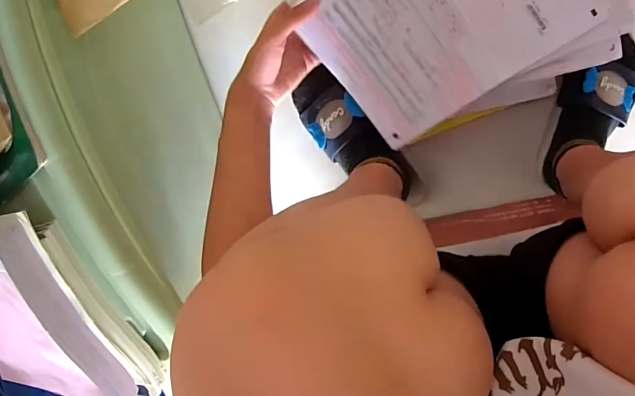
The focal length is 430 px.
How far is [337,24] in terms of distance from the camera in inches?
17.30

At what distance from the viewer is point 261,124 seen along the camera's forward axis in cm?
46.2

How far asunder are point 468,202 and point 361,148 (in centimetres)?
18.3

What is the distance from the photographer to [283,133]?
775mm

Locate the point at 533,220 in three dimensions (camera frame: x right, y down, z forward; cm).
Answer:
(31.2, 3.6, 56.8)

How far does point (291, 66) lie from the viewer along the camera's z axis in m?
0.47

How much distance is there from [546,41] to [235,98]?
34.6cm

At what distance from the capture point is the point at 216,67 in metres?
0.62

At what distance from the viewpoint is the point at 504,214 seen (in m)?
0.60

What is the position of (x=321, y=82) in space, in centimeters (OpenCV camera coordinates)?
(0.2, -14.6, 54.0)

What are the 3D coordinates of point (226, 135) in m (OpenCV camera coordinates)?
(-0.103, -0.065, 0.462)

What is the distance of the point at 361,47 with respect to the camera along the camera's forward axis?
0.45 m

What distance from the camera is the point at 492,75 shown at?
43.3 centimetres

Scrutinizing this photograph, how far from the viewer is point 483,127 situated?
1.853ft
